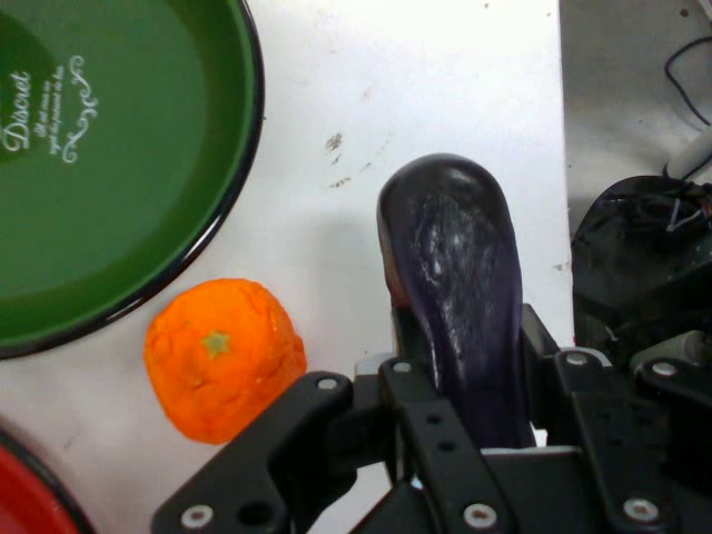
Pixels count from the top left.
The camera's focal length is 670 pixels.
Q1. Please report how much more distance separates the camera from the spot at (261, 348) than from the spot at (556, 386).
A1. 9.2cm.

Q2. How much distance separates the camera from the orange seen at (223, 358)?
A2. 23.7cm.

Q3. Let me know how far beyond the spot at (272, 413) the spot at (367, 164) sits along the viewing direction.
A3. 17.4cm.

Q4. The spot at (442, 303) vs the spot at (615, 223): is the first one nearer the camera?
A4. Yes.

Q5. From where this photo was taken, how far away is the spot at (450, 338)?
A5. 17.5cm.

